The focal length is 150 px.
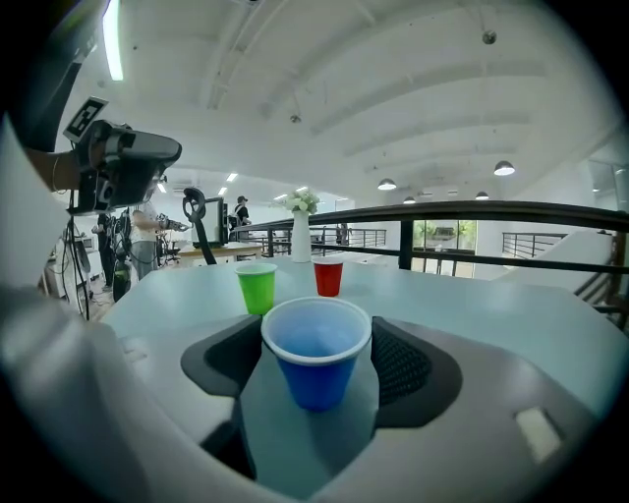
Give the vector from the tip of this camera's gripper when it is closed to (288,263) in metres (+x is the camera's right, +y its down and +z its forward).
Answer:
(-0.111, 0.017, 0.572)

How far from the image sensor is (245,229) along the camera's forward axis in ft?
7.182

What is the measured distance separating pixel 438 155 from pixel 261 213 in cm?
689.8

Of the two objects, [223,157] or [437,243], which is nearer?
[223,157]

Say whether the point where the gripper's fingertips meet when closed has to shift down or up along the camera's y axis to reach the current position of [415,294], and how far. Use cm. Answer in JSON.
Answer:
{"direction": "down", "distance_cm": 5.7}

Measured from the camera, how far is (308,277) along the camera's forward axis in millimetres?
477

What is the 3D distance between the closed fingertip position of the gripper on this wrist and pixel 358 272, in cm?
46.1

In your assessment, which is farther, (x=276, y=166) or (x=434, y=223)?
(x=434, y=223)

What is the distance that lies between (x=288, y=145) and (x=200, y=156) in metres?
2.108

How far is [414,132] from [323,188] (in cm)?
312.2

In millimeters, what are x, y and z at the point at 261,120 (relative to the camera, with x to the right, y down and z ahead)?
(-1220, -3007, 2740)

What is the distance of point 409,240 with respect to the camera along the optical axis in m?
0.661

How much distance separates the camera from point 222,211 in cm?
127.0

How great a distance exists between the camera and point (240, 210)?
3364 mm

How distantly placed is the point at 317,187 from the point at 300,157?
1.014 metres

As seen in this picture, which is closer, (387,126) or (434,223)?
(387,126)

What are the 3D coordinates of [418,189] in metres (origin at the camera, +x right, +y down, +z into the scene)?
(4.358, -2.500, 5.259)

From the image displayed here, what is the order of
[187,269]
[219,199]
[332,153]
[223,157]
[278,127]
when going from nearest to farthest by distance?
[187,269]
[219,199]
[223,157]
[278,127]
[332,153]

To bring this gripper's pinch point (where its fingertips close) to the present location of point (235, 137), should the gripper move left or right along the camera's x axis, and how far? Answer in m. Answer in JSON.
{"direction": "left", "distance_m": 1.670}

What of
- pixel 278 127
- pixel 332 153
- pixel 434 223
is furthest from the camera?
pixel 434 223

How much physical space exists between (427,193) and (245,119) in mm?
6619

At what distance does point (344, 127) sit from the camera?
334.9 cm

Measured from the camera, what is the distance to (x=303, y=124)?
321.9cm

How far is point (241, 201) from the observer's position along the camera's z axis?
331.7 cm

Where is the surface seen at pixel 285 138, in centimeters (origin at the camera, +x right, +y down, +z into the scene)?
(-72.9, -282.5, 325.5)

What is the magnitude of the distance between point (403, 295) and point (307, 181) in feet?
13.939

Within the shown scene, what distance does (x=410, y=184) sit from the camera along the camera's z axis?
5.315 m
